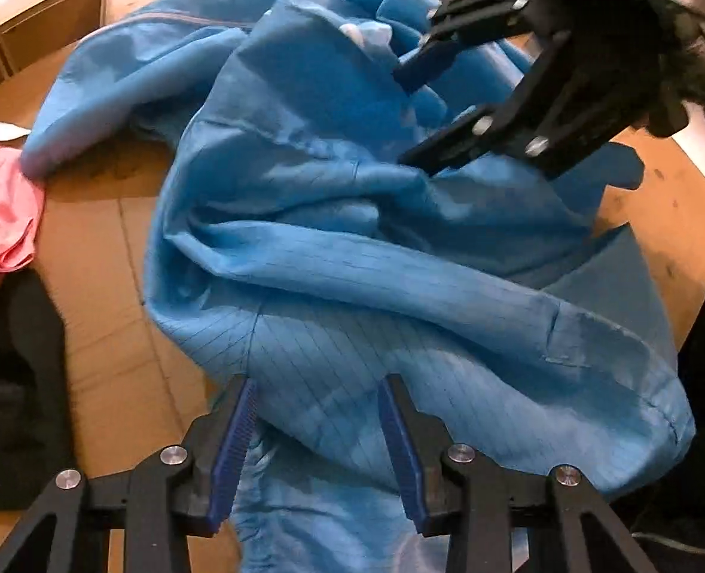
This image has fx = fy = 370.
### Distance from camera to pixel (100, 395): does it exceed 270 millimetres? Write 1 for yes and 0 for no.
0

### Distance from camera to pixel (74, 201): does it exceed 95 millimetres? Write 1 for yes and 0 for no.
1

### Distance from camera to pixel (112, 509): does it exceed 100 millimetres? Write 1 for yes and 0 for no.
0

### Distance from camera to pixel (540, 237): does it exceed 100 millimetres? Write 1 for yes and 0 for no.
1

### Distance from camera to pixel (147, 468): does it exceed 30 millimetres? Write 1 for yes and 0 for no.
1

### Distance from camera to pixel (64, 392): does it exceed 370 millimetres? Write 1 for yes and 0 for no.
0

